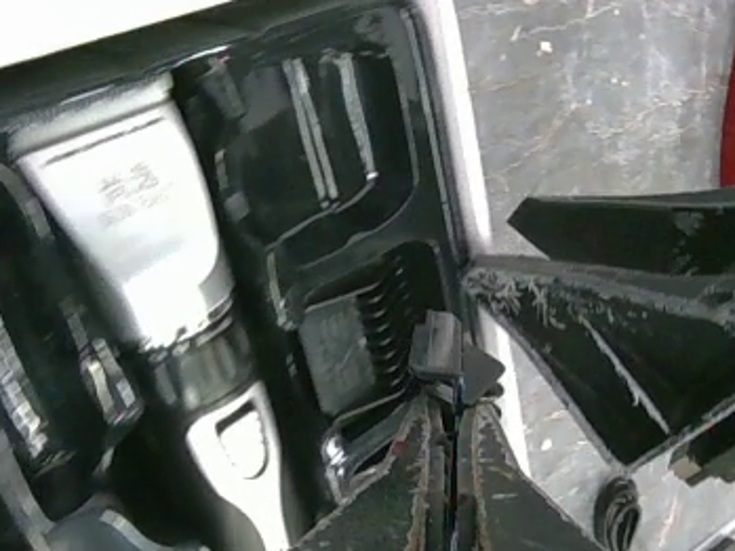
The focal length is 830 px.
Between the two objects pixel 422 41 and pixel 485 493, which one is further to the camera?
pixel 422 41

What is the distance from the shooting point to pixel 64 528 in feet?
0.624

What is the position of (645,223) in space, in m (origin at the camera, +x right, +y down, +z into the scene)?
(0.094, -0.017, 0.271)

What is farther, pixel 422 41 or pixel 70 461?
pixel 422 41

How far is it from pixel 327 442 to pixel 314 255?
58 millimetres

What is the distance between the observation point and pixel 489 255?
10.06 inches

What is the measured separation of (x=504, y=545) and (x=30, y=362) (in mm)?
128

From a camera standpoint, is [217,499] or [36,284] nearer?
[36,284]

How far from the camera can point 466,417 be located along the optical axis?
128mm

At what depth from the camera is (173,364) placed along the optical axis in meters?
0.206

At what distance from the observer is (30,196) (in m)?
0.178

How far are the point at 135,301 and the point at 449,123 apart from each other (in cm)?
10.5

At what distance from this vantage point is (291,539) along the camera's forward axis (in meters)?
0.242

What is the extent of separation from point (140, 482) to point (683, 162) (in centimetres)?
39.4

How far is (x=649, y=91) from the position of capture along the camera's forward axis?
17.47 inches

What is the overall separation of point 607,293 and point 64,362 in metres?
0.140

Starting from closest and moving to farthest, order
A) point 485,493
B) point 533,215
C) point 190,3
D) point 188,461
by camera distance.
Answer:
point 485,493
point 190,3
point 188,461
point 533,215

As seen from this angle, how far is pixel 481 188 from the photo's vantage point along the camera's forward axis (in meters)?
0.260

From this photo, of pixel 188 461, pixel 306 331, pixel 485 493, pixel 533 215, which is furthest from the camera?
pixel 533 215

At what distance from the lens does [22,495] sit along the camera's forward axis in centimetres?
18.2

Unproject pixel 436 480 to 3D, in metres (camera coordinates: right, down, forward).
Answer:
(0.009, 0.026, 0.104)

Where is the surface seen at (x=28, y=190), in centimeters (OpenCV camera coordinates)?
(-6.9, -1.7, 18.0)

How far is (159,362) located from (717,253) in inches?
7.05
